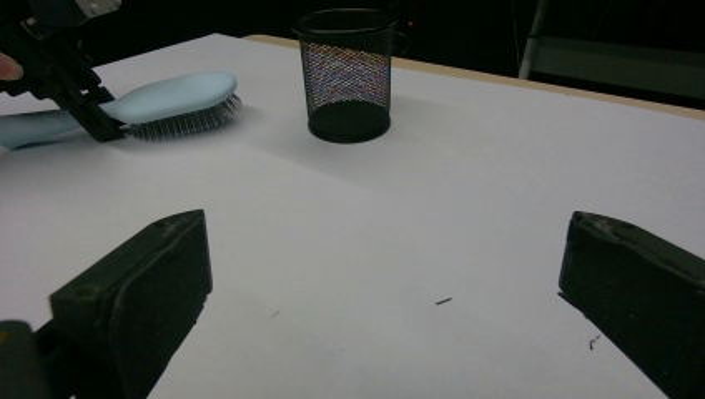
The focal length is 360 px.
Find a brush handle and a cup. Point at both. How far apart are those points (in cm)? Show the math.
Brush handle: pixel (25, 128), depth: about 33.9 cm
Cup: pixel (346, 35), depth: about 27.4 cm
Difference across the image: about 30.9 cm
Depth difference = 33.9 - 27.4 = 6.5 cm
Straight-line distance = sqrt(difference across the image^2 + depth difference^2) = sqrt(30.9^2 + 6.5^2) = 31.6 cm
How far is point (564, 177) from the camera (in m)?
0.285
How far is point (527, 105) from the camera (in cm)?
38.3
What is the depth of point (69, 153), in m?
0.338
